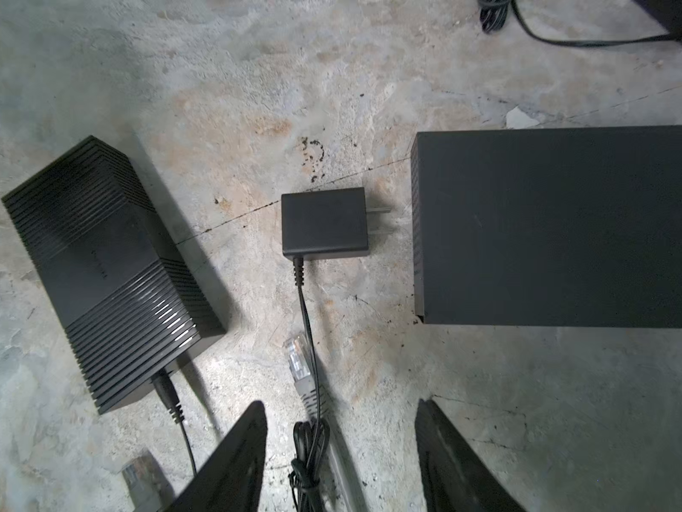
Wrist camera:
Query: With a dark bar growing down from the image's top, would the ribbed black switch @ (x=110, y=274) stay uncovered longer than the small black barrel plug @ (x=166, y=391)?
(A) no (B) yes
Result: A
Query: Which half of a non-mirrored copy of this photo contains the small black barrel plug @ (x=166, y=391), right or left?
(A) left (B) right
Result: A
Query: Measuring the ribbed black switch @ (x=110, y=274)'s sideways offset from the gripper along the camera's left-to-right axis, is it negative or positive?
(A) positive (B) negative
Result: B
